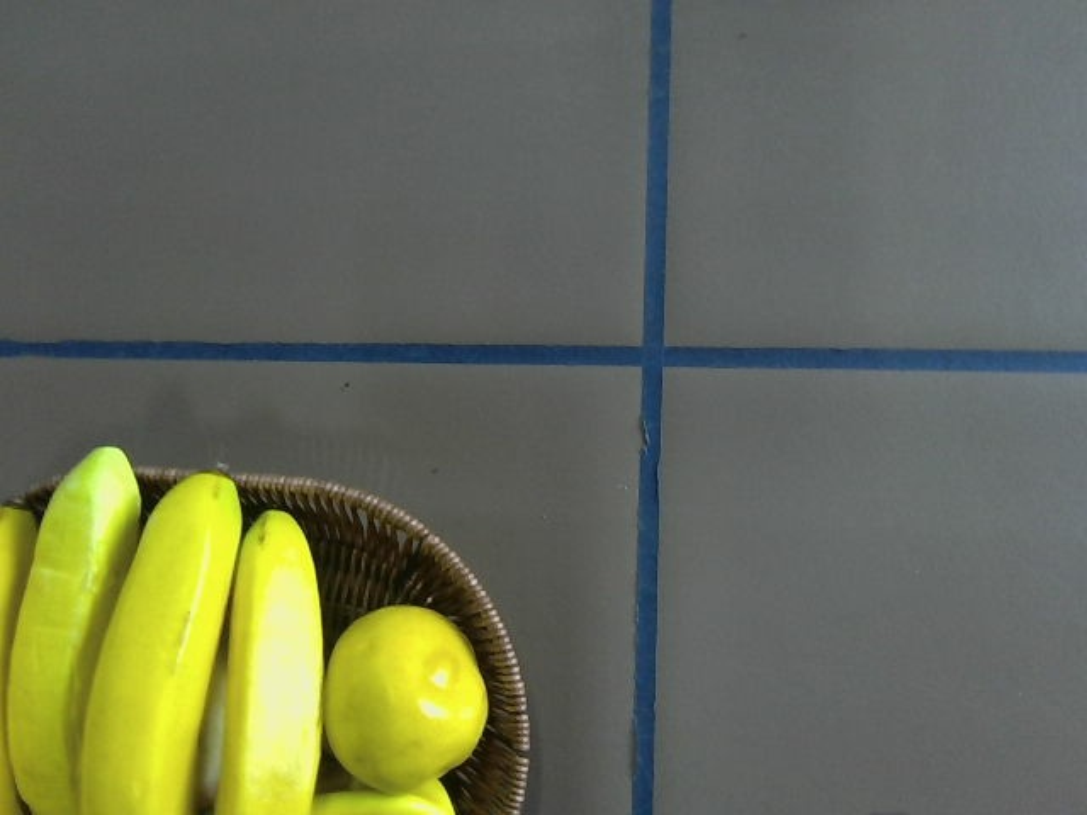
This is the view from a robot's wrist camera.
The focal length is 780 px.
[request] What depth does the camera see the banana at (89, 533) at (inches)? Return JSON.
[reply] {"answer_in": 13.3}
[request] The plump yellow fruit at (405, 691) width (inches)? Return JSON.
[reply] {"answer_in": 2.7}
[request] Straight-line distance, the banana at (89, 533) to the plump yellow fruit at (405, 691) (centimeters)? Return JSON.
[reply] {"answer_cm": 15.2}
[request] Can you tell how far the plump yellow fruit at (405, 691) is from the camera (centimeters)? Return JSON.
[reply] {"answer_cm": 32.5}
